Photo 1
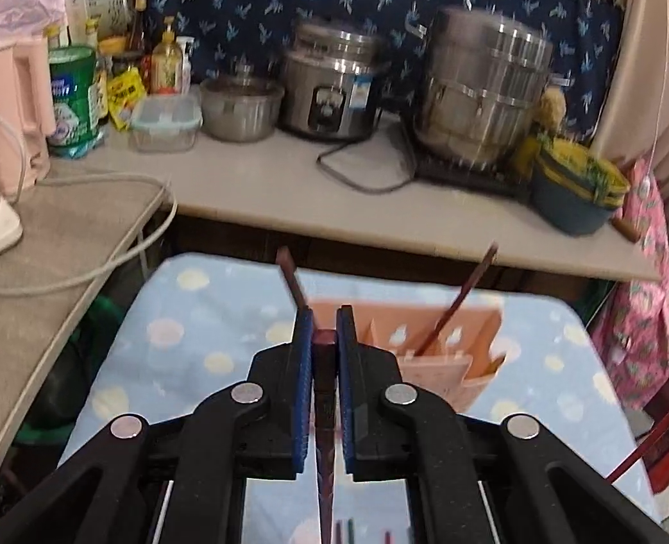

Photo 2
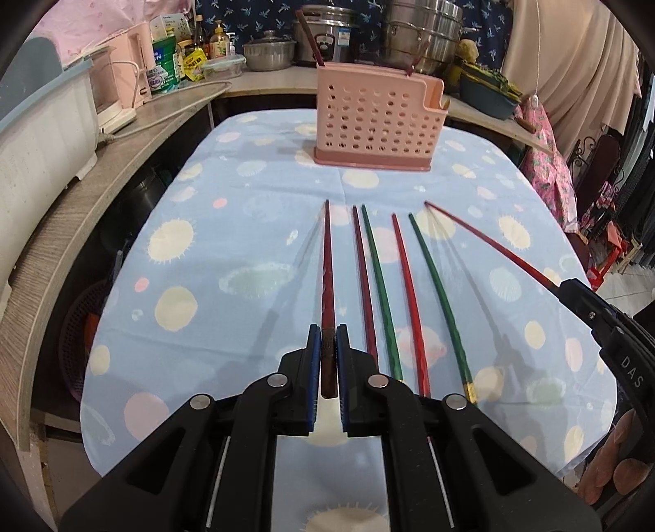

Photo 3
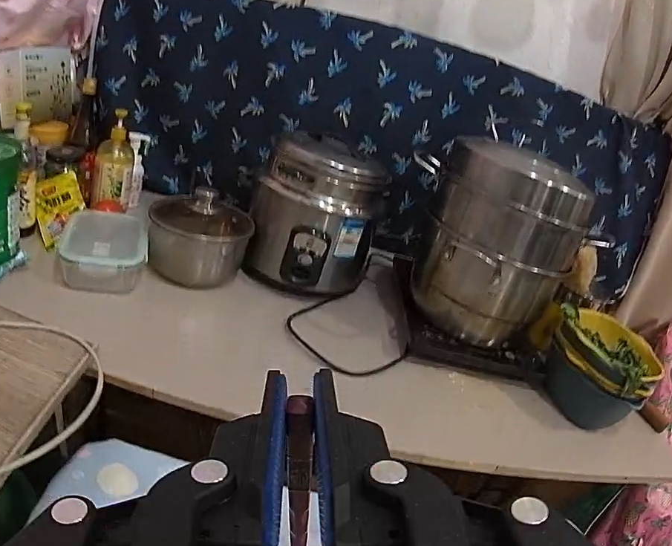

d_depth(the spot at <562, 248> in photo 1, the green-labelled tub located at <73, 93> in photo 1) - 6.0 inches
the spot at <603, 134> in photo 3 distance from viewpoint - 37.4 inches
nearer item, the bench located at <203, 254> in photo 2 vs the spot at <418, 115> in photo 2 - the bench located at <203, 254> in photo 2
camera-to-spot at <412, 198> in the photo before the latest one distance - 12.4 inches
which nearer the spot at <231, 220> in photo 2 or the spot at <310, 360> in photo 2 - the spot at <310, 360> in photo 2
